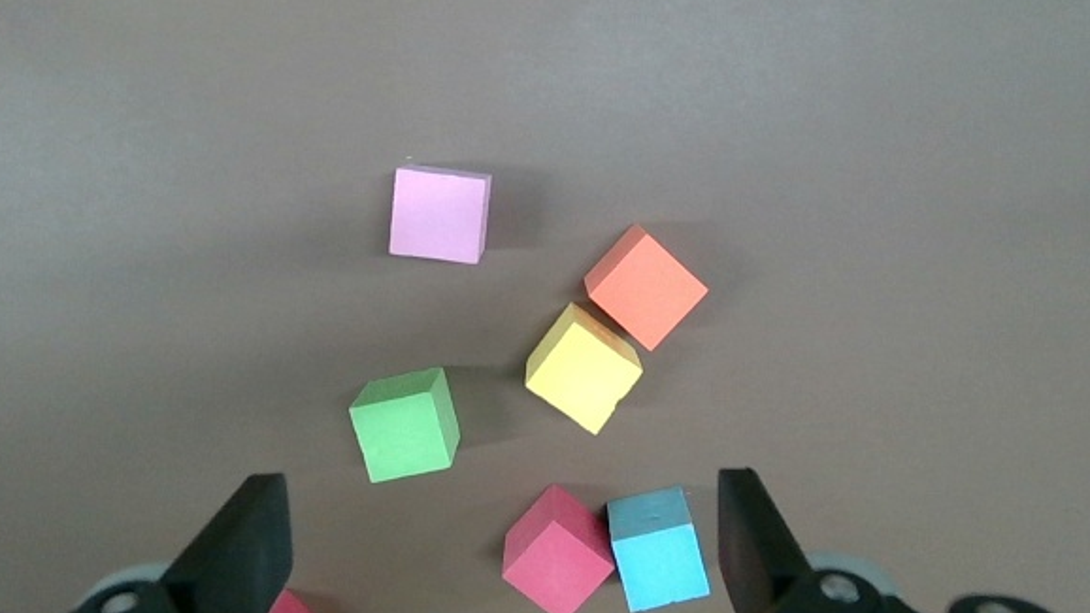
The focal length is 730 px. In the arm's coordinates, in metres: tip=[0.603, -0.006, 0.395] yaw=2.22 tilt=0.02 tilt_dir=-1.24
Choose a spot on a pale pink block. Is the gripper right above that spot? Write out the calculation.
Pale pink block: pixel (442, 206)
Spot straight below the gripper: (546, 235)
Gap right in the picture ≈ -0.070 m
Gap up in the picture ≈ 0.029 m
Picture right, in the arm's axes = (cos(yaw), sin(yaw)) = (cos(2.22), sin(2.22)) = (-0.605, 0.797)
Picture up, in the arm's axes = (-sin(yaw), cos(yaw)) = (-0.797, -0.605)
Move = gap right * picture right + gap up * picture up = -0.070 * (-0.605, 0.797) + 0.029 * (-0.797, -0.605) = (0.019, -0.073) m
New position = tip + move = (0.603, -0.006) + (0.019, -0.073) = (0.622, -0.079) m
Length of the move = sqrt(0.019^2 + (-0.073)^2) = 0.075 m
Lined up (within 0.02 m)? 0.075 >= 0.02, so no
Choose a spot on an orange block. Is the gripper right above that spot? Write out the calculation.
Orange block: pixel (638, 281)
Spot straight below the gripper: (546, 235)
Gap right in the picture ≈ 0.064 m
Gap up in the picture ≈ -0.025 m
Picture right, in the arm's axes = (cos(yaw), sin(yaw)) = (cos(2.22), sin(2.22)) = (-0.605, 0.797)
Picture up, in the arm's axes = (-sin(yaw), cos(yaw)) = (-0.797, -0.605)
Move = gap right * picture right + gap up * picture up = 0.064 * (-0.605, 0.797) + (-0.025) * (-0.797, -0.605) = (-0.019, 0.066) m
New position = tip + move = (0.603, -0.006) + (-0.019, 0.066) = (0.584, 0.060) m
Length of the move = sqrt((-0.019)^2 + 0.066^2) = 0.069 m
Lined up (within 0.02 m)? 0.069 >= 0.02, so no
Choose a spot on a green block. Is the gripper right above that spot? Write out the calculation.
Green block: pixel (404, 417)
Spot straight below the gripper: (546, 235)
Gap right in the picture ≈ -0.101 m
Gap up in the picture ≈ -0.120 m
Picture right, in the arm's axes = (cos(yaw), sin(yaw)) = (cos(2.22), sin(2.22)) = (-0.605, 0.797)
Picture up, in the arm's axes = (-sin(yaw), cos(yaw)) = (-0.797, -0.605)
Move = gap right * picture right + gap up * picture up = -0.101 * (-0.605, 0.797) + (-0.120) * (-0.797, -0.605) = (0.157, -0.008) m
New position = tip + move = (0.603, -0.006) + (0.157, -0.008) = (0.760, -0.014) m
Length of the move = sqrt(0.157^2 + (-0.008)^2) = 0.157 m
Lined up (within 0.02 m)? 0.157 >= 0.02, so no
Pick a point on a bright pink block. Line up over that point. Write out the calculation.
Bright pink block: pixel (559, 546)
Spot straight below the gripper: (546, 235)
Gap right in the picture ≈ 0.007 m
Gap up in the picture ≈ -0.221 m
Picture right, in the arm's axes = (cos(yaw), sin(yaw)) = (cos(2.22), sin(2.22)) = (-0.605, 0.797)
Picture up, in the arm's axes = (-sin(yaw), cos(yaw)) = (-0.797, -0.605)
Move = gap right * picture right + gap up * picture up = 0.007 * (-0.605, 0.797) + (-0.221) * (-0.797, -0.605) = (0.172, 0.139) m
New position = tip + move = (0.603, -0.006) + (0.172, 0.139) = (0.775, 0.133) m
Length of the move = sqrt(0.172^2 + 0.139^2) = 0.221 m
Lined up to begin with (within 0.02 m)? 0.221 >= 0.02, so no
